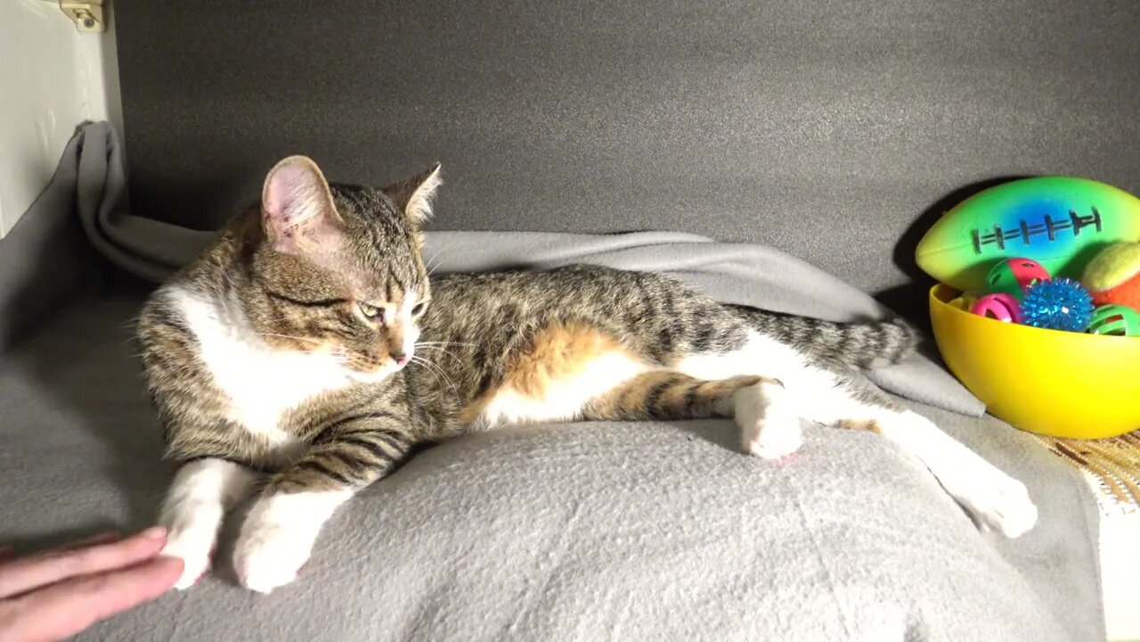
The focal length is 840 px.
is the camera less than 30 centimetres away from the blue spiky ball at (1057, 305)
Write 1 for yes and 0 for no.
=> 0
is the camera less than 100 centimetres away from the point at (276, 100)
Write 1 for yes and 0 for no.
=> 1
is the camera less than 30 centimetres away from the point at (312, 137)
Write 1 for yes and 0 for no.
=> 0
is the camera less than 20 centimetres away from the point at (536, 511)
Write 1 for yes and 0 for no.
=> 0
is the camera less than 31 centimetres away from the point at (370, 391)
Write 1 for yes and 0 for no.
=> 0
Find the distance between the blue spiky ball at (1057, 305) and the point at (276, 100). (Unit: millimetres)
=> 602 millimetres.
